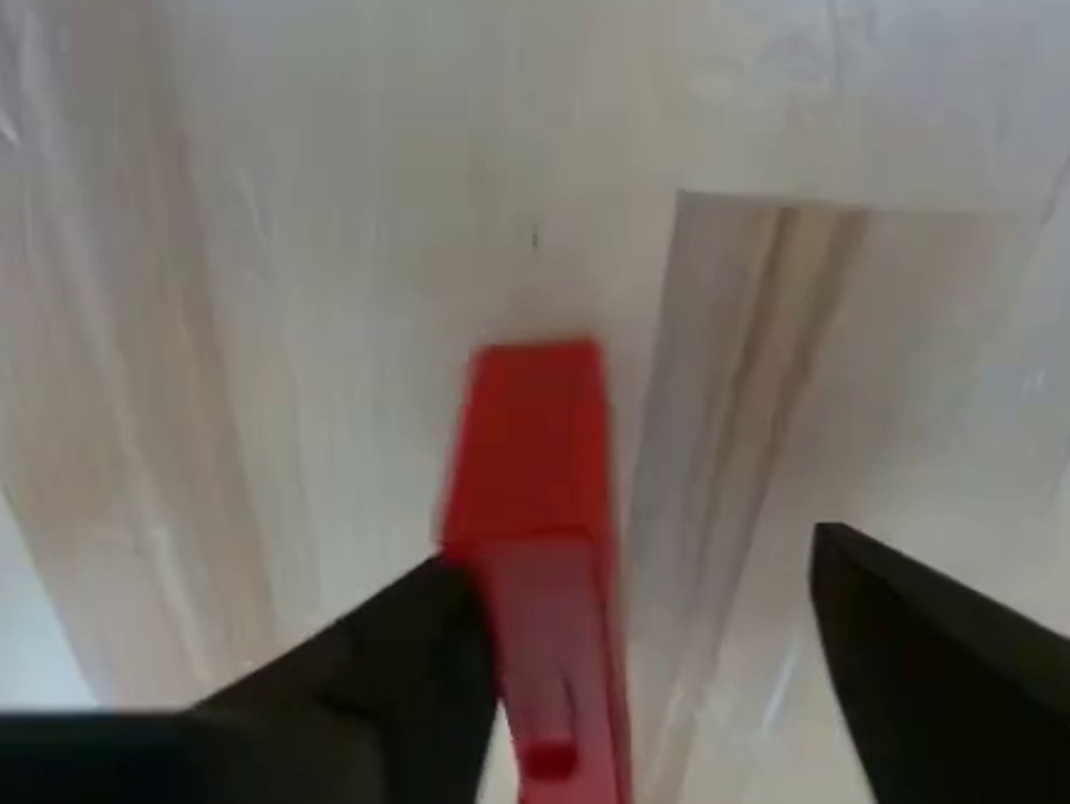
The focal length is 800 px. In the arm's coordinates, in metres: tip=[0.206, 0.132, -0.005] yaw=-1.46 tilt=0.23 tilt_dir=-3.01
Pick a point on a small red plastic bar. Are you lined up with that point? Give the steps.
Small red plastic bar: pixel (528, 514)
Where the gripper would land: (661, 519)
Offset right in the picture ~ -0.016 m
Offset up in the picture ~ 0.025 m
Picture right, in the arm's axes = (cos(yaw), sin(yaw)) = (cos(-1.46), sin(-1.46)) = (0.111, -0.994)
Picture up, in the arm's axes = (-sin(yaw), cos(yaw)) = (0.994, 0.111)
Move = offset right * picture right + offset up * picture up = -0.016 * (0.111, -0.994) + 0.025 * (0.994, 0.111) = (0.023, 0.019) m
Target = tip + move = (0.206, 0.132) + (0.023, 0.019) = (0.229, 0.151) m
Distance to move = sqrt(0.023**2 + 0.019**2) = 0.030 m
Lined up (within 0.02 m)? 0.030 >= 0.02, so no
